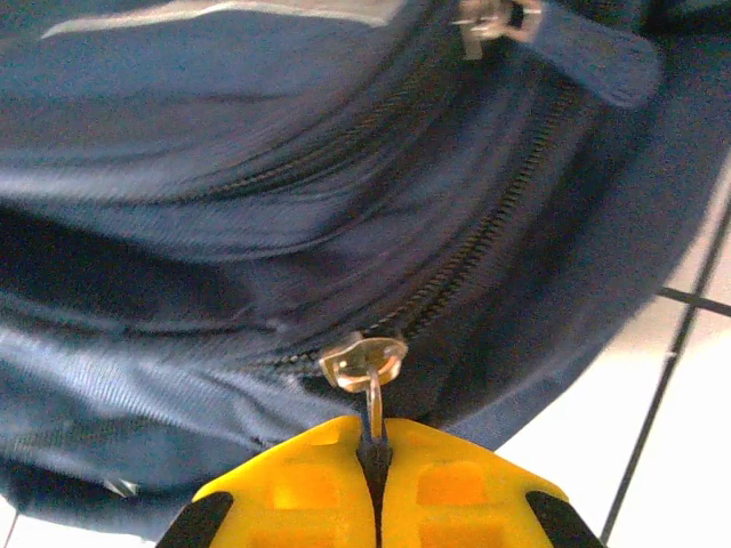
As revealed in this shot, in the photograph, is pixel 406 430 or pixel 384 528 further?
pixel 406 430

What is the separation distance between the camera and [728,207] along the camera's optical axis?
168mm

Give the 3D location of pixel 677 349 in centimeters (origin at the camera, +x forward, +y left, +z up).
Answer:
(16.8, -11.8, -2.7)

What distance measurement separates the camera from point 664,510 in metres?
0.164

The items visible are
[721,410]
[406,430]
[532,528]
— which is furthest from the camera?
[721,410]

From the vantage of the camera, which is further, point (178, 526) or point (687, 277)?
point (687, 277)

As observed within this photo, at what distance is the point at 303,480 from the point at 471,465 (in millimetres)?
26

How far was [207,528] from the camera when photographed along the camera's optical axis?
0.056 meters

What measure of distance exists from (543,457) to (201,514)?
0.159 metres

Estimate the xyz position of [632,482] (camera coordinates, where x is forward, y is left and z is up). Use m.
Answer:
(0.169, -0.101, -0.077)

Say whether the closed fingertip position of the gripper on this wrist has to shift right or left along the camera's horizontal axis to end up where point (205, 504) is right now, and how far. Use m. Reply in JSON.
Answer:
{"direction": "left", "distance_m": 0.024}

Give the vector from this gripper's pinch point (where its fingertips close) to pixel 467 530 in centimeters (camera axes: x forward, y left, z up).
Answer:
(-3.5, -1.1, 0.2)

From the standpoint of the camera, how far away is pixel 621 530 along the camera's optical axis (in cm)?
16.8

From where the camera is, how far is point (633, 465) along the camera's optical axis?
0.555 ft

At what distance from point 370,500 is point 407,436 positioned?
21mm

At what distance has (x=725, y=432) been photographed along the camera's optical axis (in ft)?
0.525

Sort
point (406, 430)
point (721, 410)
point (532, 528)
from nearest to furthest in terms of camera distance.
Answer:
point (532, 528), point (406, 430), point (721, 410)

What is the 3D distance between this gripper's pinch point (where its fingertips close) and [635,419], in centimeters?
12.9

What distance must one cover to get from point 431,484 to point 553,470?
13.5cm

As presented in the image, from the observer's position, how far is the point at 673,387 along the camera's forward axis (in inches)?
6.59

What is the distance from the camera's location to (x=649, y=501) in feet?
0.544

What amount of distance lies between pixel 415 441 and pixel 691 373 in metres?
0.143

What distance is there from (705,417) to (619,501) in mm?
44

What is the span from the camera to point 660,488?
0.165m

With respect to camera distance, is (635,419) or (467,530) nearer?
(467,530)

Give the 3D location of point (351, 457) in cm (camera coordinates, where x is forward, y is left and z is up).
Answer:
(7.3, 0.2, -2.9)

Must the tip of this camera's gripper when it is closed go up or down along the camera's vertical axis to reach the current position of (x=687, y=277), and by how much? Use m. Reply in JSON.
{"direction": "up", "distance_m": 0.035}
